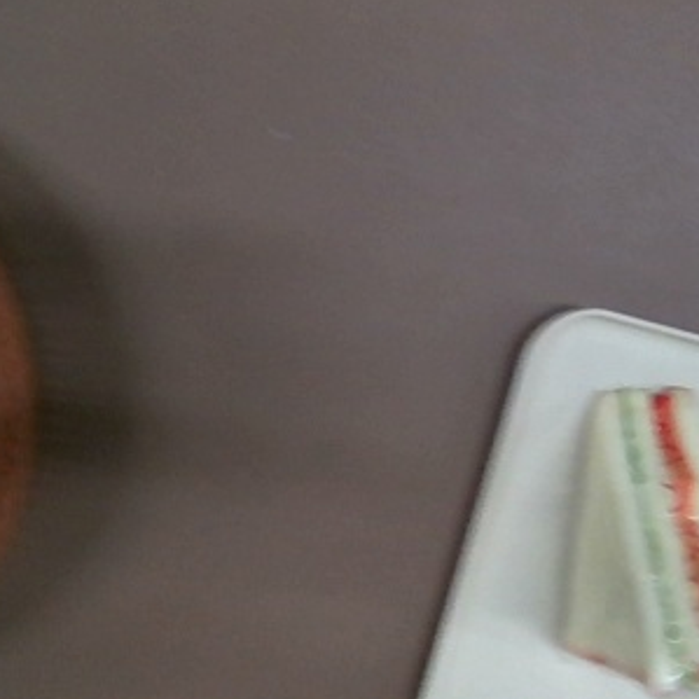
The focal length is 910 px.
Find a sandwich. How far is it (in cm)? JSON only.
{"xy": [653, 536], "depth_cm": 39.8}
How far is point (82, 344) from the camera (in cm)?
43.1
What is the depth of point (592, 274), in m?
0.44
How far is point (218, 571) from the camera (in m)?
0.46
